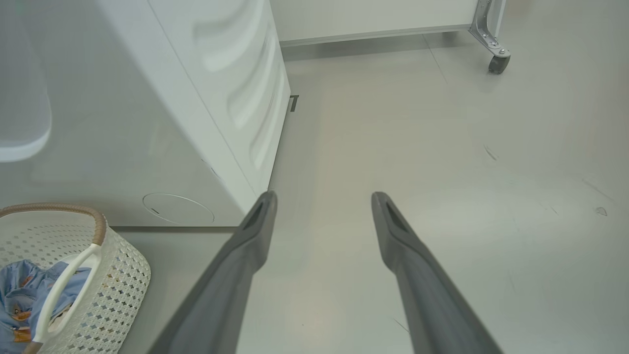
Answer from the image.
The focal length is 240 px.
1. Give me the range from the camera to point 482,297. Give it in cm. No need to be exact.
34
2. please estimate depth for point 172,106
Give it in cm. No need to be exact.
25
3. which is nearer, point 388,39 or point 532,318
point 532,318
4. depth check: point 217,270 vs point 160,194, which is farther
point 160,194
5. Point 47,213 is how far from the camera in cm? No need to be exact.
39
6. Can you estimate how far point 160,194 is from point 172,106 in cm? No need to be exact.
18
7. Tell me how far it is between point 217,270 and point 482,297. Give it in cm. No need to be exact.
41
